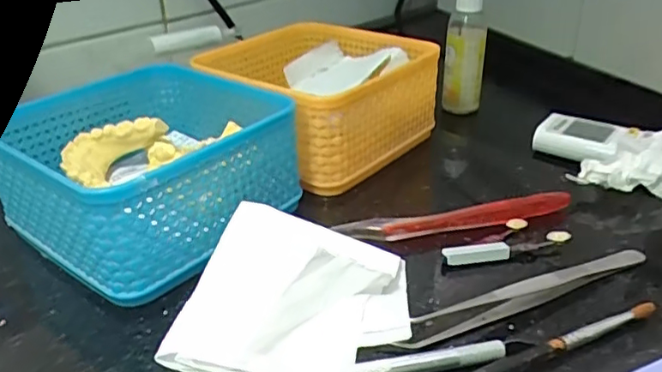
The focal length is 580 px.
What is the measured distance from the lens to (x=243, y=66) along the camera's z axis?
421mm

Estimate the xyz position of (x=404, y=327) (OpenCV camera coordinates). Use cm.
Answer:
(3.0, 5.7, 23.4)

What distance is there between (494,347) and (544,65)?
0.399 metres

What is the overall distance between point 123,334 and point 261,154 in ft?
0.353

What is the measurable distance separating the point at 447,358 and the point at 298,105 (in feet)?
0.531

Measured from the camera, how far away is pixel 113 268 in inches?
10.15

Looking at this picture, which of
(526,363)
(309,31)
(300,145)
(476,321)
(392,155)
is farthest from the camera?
(309,31)

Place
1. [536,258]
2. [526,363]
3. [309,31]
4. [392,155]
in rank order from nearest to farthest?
[526,363] → [536,258] → [392,155] → [309,31]

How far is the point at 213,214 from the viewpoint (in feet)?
0.940

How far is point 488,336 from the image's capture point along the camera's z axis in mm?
250

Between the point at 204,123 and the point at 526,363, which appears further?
the point at 204,123

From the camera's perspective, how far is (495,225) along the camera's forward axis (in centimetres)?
31.6

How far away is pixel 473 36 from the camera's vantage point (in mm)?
466

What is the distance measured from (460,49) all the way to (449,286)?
0.787 feet

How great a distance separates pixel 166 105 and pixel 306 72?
4.08 inches

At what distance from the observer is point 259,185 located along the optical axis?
11.95 inches

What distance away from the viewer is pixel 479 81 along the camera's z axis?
1.601 feet

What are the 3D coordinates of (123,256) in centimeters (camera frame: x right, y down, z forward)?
(-9.1, 3.1, 25.4)

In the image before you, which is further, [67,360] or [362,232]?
[362,232]

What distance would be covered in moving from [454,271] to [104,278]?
0.165 m

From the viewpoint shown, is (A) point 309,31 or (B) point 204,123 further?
(A) point 309,31

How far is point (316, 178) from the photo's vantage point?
346 mm

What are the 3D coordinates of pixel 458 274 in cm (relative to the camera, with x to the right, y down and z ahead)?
(6.3, 4.4, 28.5)
